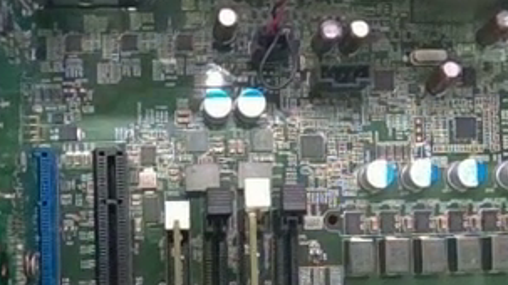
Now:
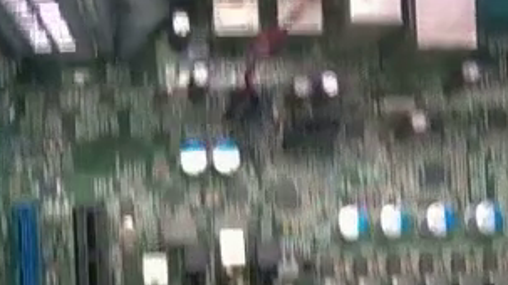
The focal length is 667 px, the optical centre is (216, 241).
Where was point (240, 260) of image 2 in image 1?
[265, 203]
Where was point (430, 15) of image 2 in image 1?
out of view
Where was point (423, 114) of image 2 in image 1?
[455, 64]
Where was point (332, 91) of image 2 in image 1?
[362, 38]
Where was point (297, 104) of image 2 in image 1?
[325, 52]
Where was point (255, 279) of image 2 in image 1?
[279, 224]
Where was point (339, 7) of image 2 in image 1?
out of view
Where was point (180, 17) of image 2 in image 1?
out of view
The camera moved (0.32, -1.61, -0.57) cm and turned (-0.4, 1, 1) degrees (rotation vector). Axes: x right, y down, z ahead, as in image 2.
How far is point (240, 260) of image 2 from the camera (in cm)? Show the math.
Same point in image 1: (265, 203)
Lens distortion: small
Without the rotation = (265, 203) rotated by (0.4, -1, -1) degrees = (253, 198)
Parallax in y = 198 - 260 = -62 px
Pixels from centre = 198 - 241 = -43 px
Depth = (focal length * move down - pixels from centre * move ahead) / parallax = (667 * (-1.61) - (-43) * (-0.57)) / (-62) = (-1073.87 - 24.51) / (-62) = -1098.38 / (-62) = 17.7 cm
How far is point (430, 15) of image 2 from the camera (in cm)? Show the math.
Same point in image 1: out of view, so can't triangulate
Depth by eye: about 17.3 cm
